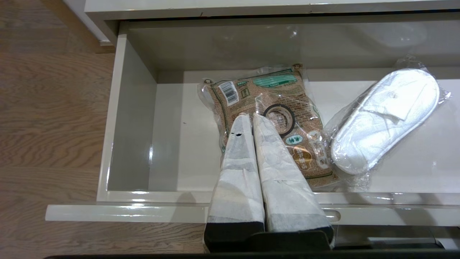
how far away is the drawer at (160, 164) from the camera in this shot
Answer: The camera is 49.3cm from the drawer at (160, 164).
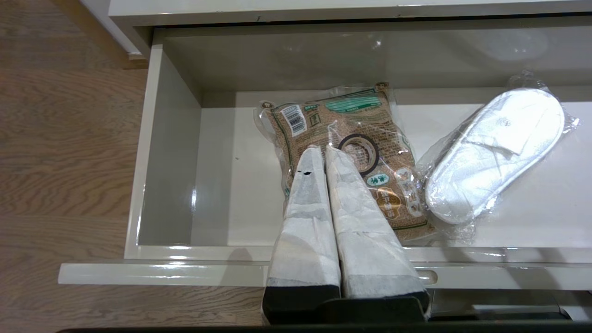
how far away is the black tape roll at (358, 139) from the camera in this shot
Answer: The camera is 45.7cm from the black tape roll at (358, 139).
